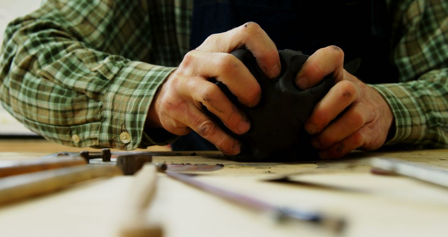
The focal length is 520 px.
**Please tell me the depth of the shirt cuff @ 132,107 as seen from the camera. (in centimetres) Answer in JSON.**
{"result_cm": 51.7}

